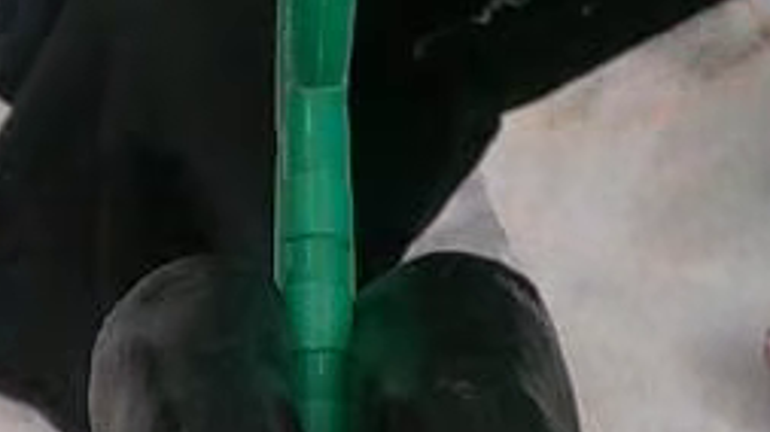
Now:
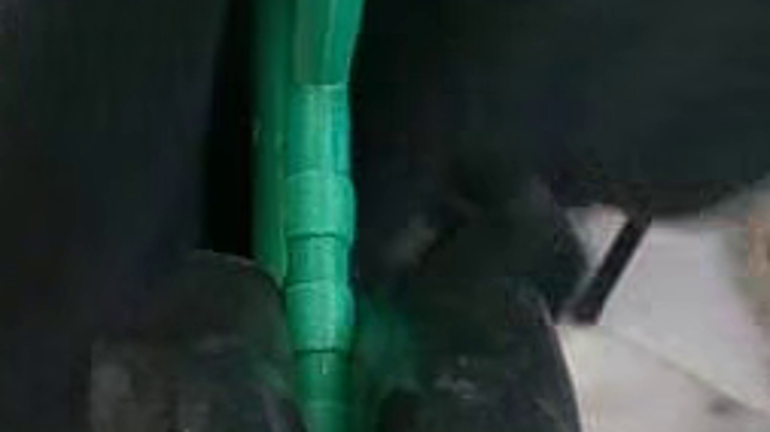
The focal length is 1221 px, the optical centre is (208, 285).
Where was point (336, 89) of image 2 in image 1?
on the gripper
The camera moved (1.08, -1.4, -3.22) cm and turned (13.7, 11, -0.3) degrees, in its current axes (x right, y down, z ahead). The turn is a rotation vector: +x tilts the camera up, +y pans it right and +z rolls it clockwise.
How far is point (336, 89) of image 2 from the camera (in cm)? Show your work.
Match in image 1: it moves with the camera, so can't triangulate
Depth ≈ 9.8 cm
